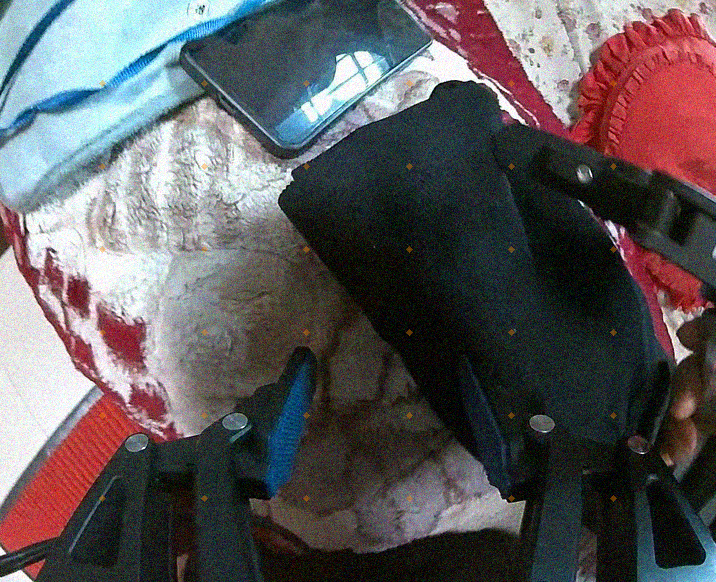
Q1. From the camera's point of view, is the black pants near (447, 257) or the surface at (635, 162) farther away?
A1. the surface at (635, 162)

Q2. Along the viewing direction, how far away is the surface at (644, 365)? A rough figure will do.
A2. 160 millimeters

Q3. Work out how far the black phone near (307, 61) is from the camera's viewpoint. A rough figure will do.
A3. 136 millimeters

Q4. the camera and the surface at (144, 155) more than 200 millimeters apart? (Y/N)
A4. N

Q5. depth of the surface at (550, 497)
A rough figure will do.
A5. 49 millimeters

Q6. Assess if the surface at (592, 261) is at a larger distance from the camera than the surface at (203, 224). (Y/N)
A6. Y

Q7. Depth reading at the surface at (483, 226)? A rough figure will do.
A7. 111 millimeters

